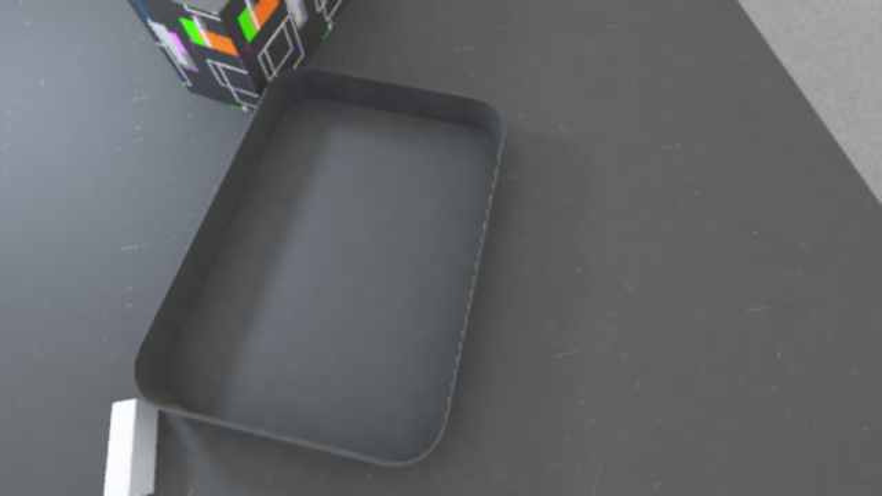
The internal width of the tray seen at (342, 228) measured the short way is 0.236 m.
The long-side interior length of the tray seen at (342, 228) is 0.332 m.
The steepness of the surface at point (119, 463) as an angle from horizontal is 0 deg.
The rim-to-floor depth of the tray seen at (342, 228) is 0.044 m.
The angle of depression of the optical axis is 66 deg.
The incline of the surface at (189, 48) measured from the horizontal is 90 deg.
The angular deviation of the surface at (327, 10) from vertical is 0 deg.
